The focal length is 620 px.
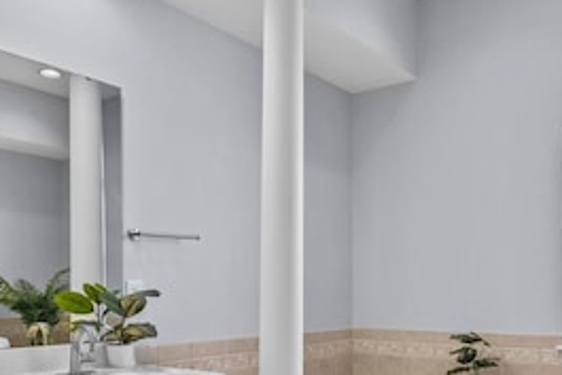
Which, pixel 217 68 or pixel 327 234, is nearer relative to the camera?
pixel 217 68

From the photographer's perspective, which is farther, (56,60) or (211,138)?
(211,138)

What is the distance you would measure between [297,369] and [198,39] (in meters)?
1.88

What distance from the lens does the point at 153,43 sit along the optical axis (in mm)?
3258

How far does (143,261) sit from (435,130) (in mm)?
2138

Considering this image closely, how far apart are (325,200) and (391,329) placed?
0.99 m

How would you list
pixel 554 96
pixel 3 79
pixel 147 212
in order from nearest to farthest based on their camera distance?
pixel 3 79 < pixel 147 212 < pixel 554 96

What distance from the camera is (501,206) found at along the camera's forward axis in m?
3.77

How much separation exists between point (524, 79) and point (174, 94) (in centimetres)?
206

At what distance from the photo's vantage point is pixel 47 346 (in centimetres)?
261

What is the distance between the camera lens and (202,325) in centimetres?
329

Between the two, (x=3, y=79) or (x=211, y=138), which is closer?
(x=3, y=79)

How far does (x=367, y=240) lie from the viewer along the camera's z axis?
4.37m

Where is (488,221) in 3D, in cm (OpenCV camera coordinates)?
(129, 22, 381)

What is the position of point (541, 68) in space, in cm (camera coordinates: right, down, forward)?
(154, -68, 375)

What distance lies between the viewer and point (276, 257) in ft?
8.50

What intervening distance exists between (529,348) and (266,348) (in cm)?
181

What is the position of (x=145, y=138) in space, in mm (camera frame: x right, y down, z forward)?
(-650, -217, 3130)

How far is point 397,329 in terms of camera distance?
13.5 feet

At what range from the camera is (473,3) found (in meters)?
4.08

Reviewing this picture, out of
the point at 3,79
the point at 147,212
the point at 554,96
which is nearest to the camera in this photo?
the point at 3,79

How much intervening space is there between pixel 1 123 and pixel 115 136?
52 centimetres

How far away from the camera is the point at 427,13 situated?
14.1 feet
